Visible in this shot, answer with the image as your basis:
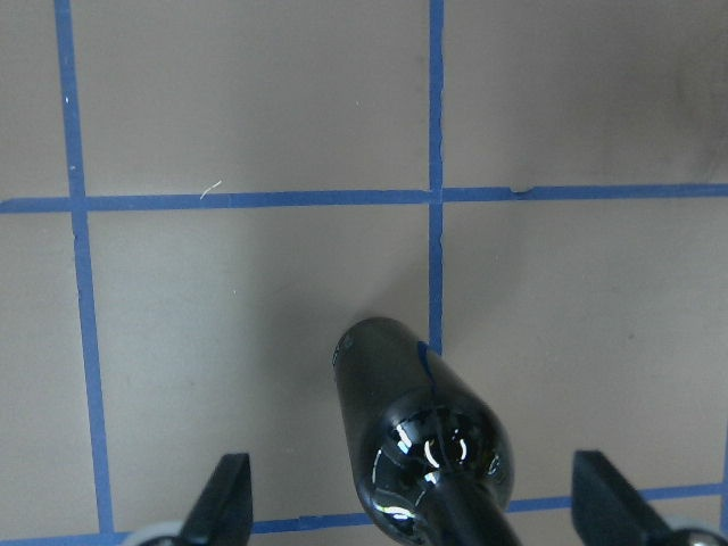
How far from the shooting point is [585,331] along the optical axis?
0.396 meters

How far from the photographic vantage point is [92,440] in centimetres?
36.9

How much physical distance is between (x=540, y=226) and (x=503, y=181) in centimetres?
4.4

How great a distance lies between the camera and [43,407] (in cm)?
36.2

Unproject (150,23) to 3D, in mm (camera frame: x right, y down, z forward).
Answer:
(-140, -160, 338)

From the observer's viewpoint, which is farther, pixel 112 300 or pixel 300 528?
pixel 300 528

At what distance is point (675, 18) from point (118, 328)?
44.7 centimetres

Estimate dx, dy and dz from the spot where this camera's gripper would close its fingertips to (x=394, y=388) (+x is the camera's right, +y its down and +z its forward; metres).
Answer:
(0.000, -0.006, 0.079)

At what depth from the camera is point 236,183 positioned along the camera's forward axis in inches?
14.02

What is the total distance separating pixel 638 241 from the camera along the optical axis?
0.391 meters

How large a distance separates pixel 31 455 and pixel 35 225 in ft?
0.527

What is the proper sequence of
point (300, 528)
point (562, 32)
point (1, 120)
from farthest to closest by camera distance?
1. point (300, 528)
2. point (562, 32)
3. point (1, 120)

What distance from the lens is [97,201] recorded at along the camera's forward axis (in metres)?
0.348

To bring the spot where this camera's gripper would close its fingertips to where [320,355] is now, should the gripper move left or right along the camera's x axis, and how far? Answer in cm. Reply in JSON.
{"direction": "left", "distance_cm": 4.7}

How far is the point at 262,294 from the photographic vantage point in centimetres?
36.7

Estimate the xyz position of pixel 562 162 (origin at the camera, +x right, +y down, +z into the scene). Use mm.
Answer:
(139, -79, 377)

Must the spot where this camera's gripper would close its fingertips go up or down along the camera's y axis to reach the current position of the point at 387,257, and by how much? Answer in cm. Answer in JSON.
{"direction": "up", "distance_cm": 6.9}

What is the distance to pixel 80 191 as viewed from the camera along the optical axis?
0.347 metres

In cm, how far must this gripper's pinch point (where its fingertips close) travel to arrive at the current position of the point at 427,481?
4.5

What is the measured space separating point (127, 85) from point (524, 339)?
326 millimetres

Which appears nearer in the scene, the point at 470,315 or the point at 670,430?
the point at 470,315

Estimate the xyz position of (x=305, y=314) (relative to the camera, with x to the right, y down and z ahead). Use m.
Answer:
(-0.045, 0.030, 0.372)

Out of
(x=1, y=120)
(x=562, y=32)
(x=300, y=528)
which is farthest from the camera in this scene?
(x=300, y=528)

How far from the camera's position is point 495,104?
367 mm

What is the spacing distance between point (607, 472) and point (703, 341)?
1.123ft

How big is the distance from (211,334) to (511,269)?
0.220 meters

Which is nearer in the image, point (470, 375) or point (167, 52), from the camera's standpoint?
point (167, 52)
